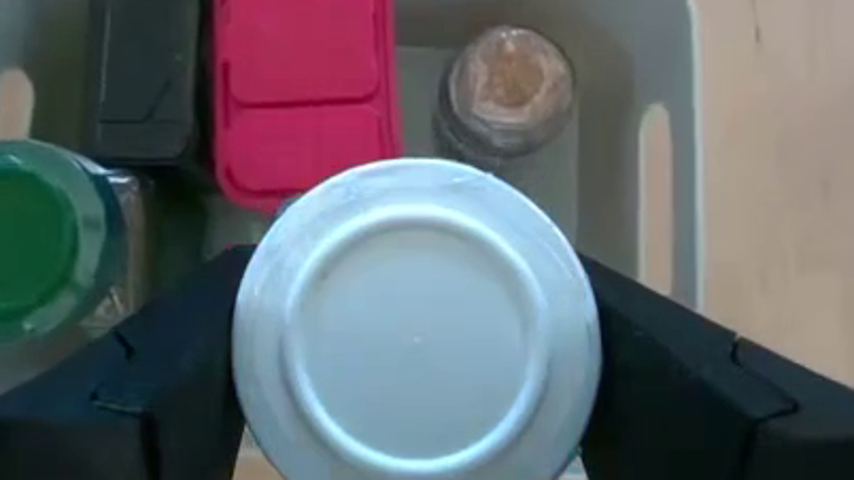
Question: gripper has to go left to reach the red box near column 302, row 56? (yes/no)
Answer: Yes.

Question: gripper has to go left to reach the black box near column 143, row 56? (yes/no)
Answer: Yes.

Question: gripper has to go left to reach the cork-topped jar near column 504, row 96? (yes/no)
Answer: No.

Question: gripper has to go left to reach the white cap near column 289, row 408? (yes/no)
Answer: Yes.

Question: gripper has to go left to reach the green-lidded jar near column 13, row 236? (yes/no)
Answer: Yes.

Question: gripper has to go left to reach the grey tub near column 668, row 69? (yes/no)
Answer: No.

